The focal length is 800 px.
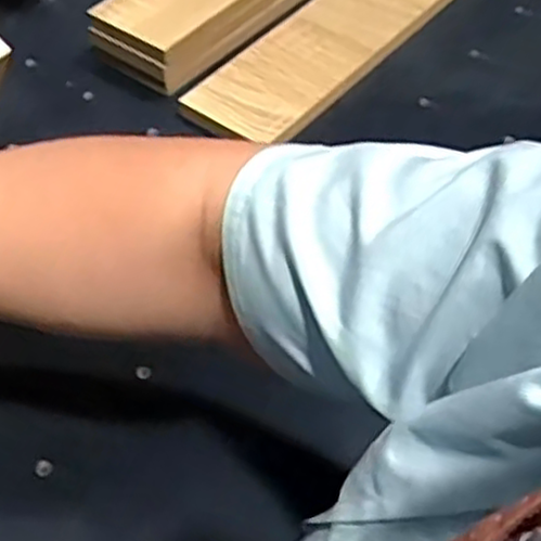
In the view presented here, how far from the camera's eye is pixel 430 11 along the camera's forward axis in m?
0.74

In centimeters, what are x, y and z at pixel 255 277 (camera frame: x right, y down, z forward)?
(-0.6, 0.2, 31.2)

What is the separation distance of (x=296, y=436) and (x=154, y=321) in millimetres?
149

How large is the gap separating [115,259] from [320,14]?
443mm

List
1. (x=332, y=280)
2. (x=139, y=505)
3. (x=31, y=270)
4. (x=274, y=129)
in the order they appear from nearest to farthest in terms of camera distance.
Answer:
(x=332, y=280) < (x=31, y=270) < (x=139, y=505) < (x=274, y=129)

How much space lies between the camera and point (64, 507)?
1.482 ft

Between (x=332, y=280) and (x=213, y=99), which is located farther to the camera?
(x=213, y=99)

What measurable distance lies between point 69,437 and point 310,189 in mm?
253

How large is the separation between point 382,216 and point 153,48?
0.42 metres

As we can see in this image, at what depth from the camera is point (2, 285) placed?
349 millimetres

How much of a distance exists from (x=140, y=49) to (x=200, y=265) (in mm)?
368

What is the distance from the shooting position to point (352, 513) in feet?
0.89

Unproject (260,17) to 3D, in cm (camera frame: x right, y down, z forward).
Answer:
(-0.9, -22.9, 72.3)

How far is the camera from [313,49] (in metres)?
0.69

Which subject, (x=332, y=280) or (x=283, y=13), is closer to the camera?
(x=332, y=280)

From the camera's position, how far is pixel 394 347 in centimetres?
27.0

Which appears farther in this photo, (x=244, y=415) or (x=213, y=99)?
(x=213, y=99)

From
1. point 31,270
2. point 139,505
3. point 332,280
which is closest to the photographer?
point 332,280

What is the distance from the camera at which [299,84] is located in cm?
65.5

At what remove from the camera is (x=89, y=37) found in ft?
2.28

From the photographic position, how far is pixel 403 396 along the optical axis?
266 millimetres

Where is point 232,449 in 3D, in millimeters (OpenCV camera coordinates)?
(-22, 103, 466)

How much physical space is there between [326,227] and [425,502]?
0.10 m
